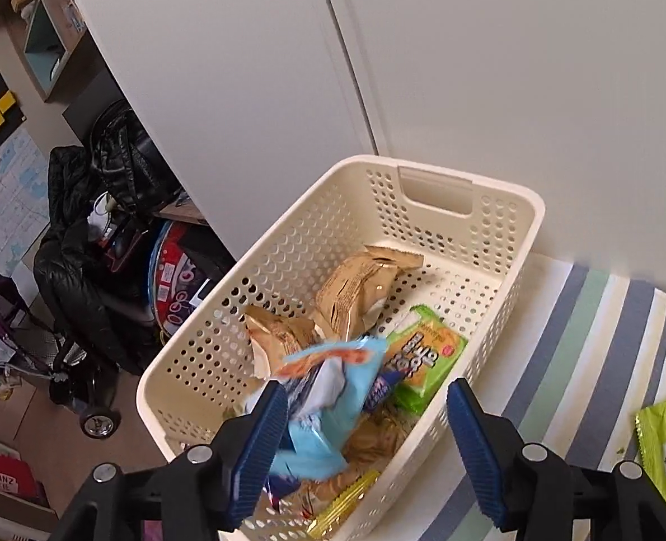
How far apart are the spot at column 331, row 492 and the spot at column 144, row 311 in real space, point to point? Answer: 111.7 cm
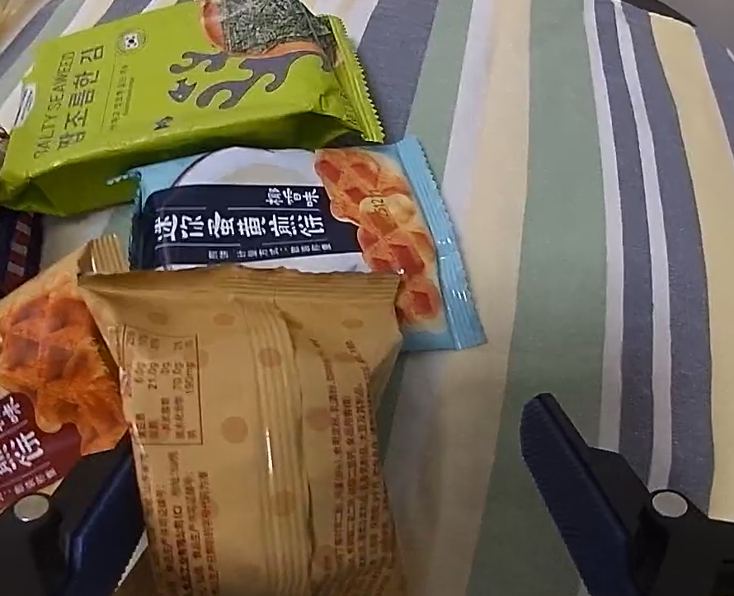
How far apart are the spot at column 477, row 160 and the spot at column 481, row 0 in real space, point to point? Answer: 11.5 cm
